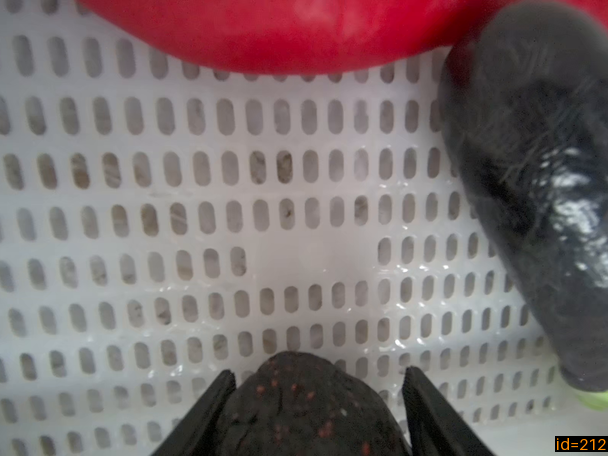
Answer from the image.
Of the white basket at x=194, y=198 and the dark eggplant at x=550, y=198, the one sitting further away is the white basket.
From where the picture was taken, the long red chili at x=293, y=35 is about 7.3 centimetres away.
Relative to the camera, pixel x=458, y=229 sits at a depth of 10.0 centimetres.
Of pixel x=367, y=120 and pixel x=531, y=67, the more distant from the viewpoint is pixel x=367, y=120.
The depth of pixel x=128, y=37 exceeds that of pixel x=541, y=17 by 2.3 centimetres.
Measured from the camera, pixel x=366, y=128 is 9.2 centimetres away.
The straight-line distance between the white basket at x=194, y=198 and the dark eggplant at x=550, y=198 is 10.6 centimetres.
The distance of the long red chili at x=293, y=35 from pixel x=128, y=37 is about 5.2 centimetres.
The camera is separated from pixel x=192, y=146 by 8.9 centimetres.
